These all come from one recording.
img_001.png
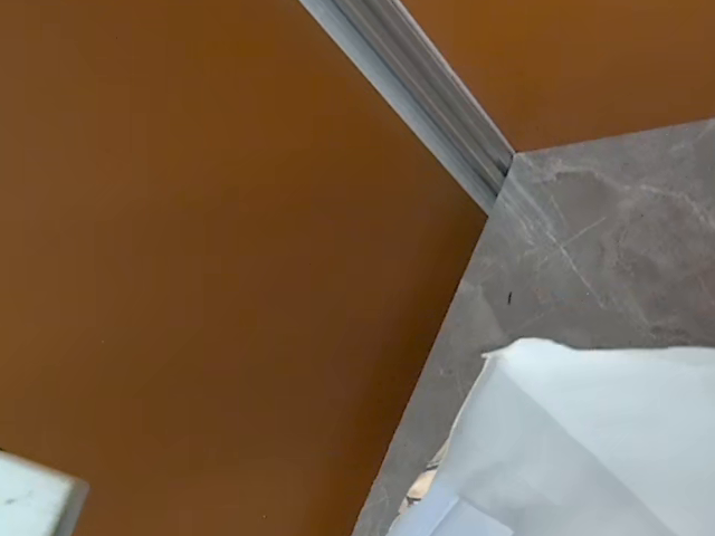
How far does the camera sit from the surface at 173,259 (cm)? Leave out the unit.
57

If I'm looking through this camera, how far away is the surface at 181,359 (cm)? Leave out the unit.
57

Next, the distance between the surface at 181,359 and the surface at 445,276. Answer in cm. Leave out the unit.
27

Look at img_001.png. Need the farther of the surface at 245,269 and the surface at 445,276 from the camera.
surface at 445,276

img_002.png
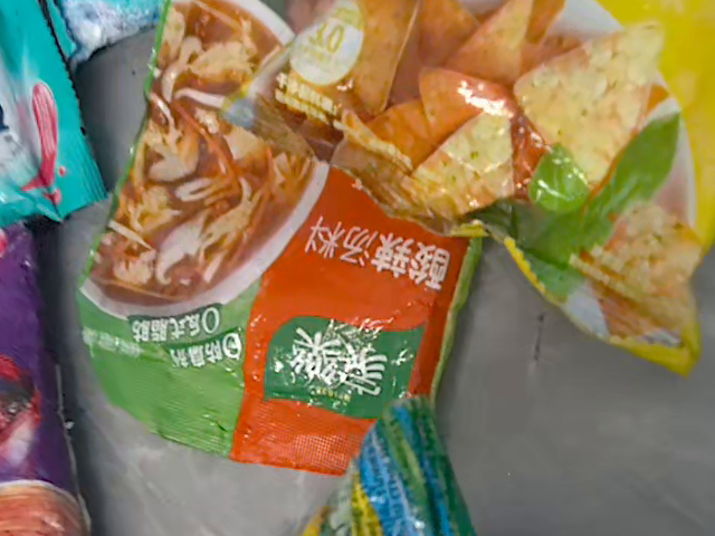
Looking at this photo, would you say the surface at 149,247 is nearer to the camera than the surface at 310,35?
No.

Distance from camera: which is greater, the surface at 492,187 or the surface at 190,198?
surface at 190,198

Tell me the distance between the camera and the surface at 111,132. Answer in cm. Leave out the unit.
28

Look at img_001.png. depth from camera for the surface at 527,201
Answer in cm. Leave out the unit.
69

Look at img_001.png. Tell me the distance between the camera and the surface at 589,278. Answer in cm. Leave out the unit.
58

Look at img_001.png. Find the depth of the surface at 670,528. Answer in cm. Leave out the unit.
26

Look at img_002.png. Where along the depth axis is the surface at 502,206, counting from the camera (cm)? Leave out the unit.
18

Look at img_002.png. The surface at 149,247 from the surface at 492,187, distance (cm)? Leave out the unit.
11

